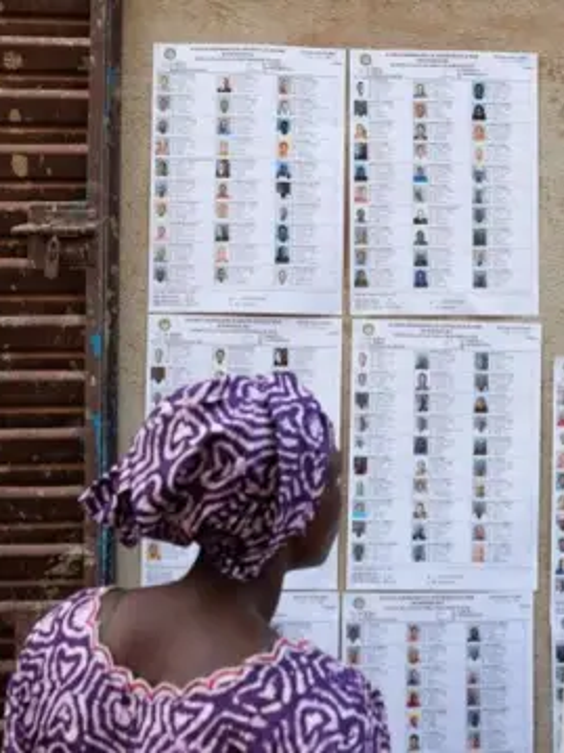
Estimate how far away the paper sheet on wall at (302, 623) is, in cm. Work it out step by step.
Edges: (273, 623), (339, 623)
Real size ≈ 15.0 cm
Apparent size = 339 − 273 = 66 px
Focal length ≈ 1250 px
Depth = focal length × real size ÷ apparent size = 1250 × 15.0 ÷ 66 = 284.1 cm
